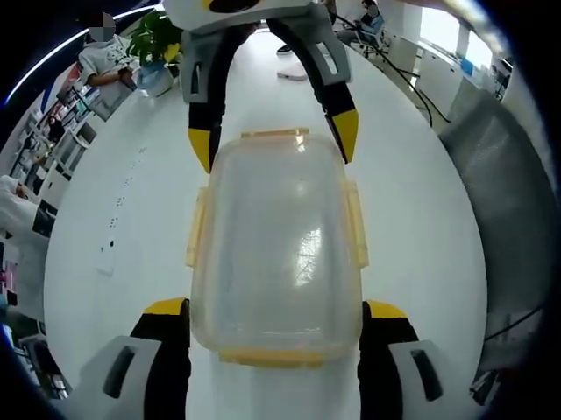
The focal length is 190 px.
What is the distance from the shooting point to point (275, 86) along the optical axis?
33.4 centimetres

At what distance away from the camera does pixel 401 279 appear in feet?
0.506

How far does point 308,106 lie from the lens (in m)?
0.284

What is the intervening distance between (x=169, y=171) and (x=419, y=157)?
1.305 ft

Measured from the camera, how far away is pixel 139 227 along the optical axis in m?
0.220

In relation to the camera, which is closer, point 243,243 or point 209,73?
point 209,73

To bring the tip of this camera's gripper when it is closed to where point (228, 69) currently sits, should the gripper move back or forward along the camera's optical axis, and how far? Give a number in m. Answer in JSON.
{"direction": "back", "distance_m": 0.019}

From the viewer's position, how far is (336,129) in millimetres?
119

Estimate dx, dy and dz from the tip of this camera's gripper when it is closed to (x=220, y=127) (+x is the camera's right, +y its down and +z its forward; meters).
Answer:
(-0.043, -0.121, 0.007)

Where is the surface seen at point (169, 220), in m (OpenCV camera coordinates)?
(-0.144, 0.005, 0.218)

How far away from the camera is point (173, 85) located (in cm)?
46.7

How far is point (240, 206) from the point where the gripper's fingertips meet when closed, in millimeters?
84

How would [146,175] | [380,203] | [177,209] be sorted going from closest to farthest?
1. [380,203]
2. [177,209]
3. [146,175]

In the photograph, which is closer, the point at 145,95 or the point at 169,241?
the point at 169,241

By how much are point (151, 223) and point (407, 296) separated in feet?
1.091

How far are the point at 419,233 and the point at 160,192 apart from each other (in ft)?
1.167

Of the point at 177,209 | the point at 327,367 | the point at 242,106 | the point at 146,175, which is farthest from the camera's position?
the point at 242,106

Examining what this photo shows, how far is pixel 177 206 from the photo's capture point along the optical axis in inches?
8.87

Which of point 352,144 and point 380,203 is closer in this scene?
point 352,144

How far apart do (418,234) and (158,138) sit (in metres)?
0.482

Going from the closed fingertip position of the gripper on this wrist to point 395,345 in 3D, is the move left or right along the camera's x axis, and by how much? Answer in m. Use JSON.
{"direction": "right", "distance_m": 0.051}

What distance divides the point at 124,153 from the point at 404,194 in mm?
569

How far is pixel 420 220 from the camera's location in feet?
0.583

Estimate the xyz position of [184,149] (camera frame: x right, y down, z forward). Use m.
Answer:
(-0.160, -0.116, 0.276)

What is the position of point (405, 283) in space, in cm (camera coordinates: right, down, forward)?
(13.4, 7.0, 15.2)

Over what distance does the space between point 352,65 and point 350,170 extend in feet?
1.474

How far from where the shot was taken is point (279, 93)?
317mm
